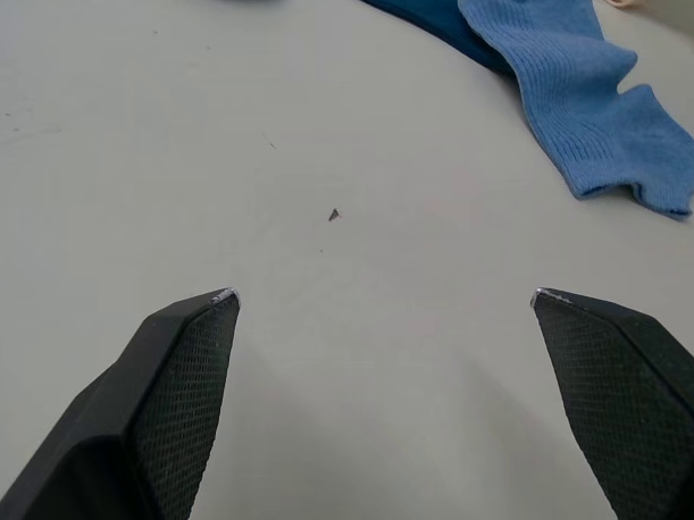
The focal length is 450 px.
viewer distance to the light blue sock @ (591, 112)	24.3 centimetres
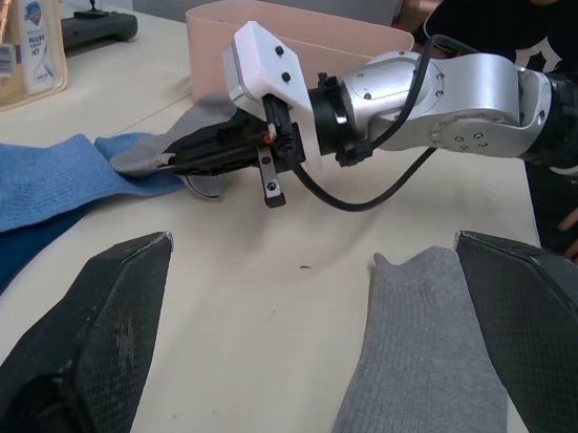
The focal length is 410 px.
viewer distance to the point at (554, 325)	6.8 centimetres
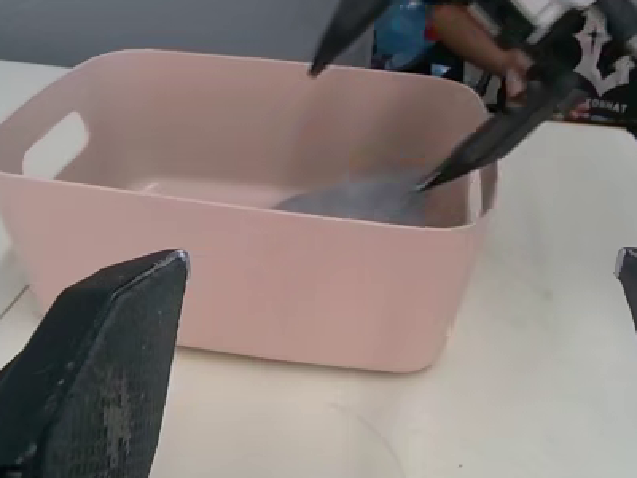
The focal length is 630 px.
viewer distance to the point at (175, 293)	9.7 centimetres
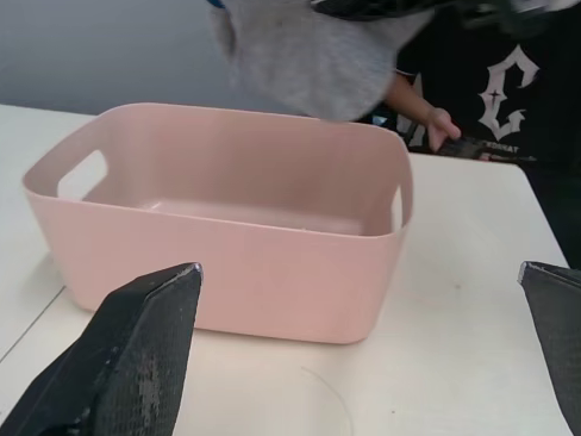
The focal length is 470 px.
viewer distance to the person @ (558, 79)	76.7 centimetres
